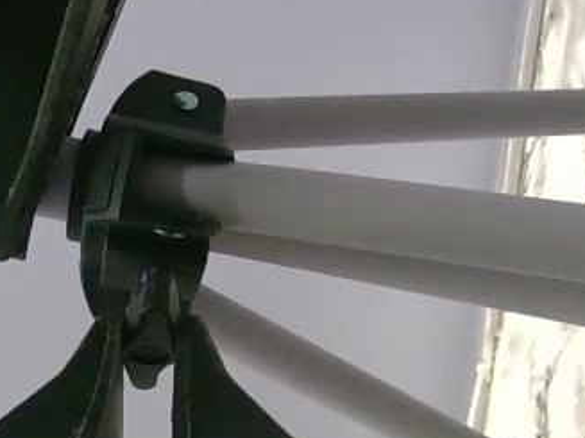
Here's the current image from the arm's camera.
Prompt: Can you tell if the spot at (439,59) is closer to the camera than the spot at (11,217)?
Response: No

Prompt: Quick one: depth of the spot at (138,49) in inches?
Response: 23.3 in

Prompt: Work out how much farther the spot at (347,72) lies from the camera than the spot at (131,238) does. In inches, please.
Response: 19.7 in

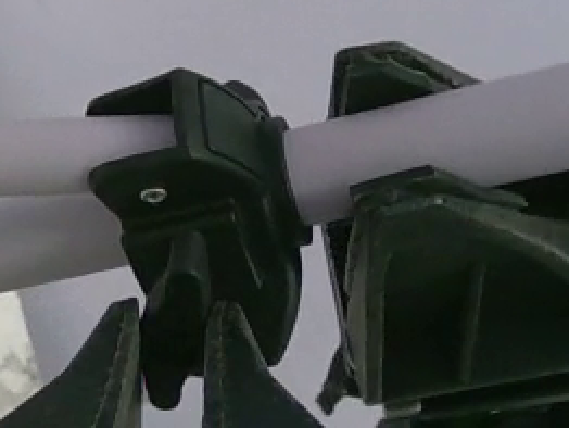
Prompt: Can you tell if the spot at (229,22) is closer to the camera than the spot at (263,257)?
Response: No

Prompt: Quick one: depth of the spot at (163,90) in inches?
Response: 5.4 in

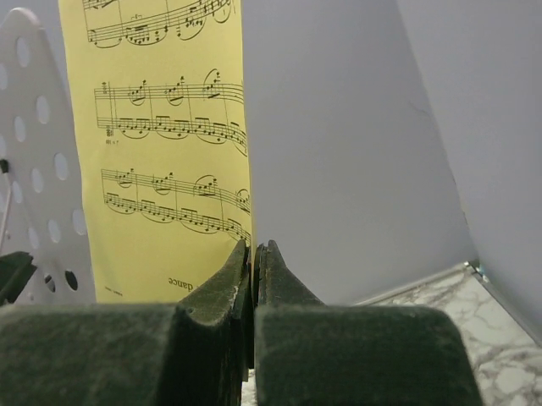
Prompt: Can you tell if the spot at (472,43) is closer to the camera than the spot at (329,238)?
Response: Yes

Prompt: Quick one: depth of the spot at (440,67) in inches?
Response: 22.6 in

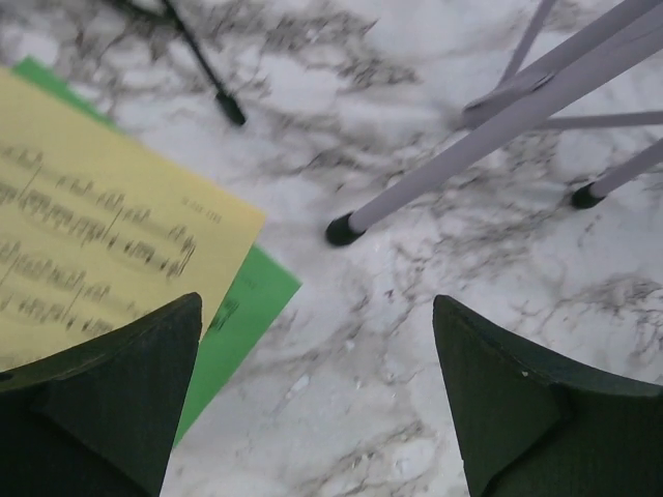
Prompt: Can you tell if the spot at (48,455) is closer to the camera than the spot at (329,253)?
Response: Yes

Prompt: Quick one: depth of the spot at (133,159) in inches?
Response: 9.6 in

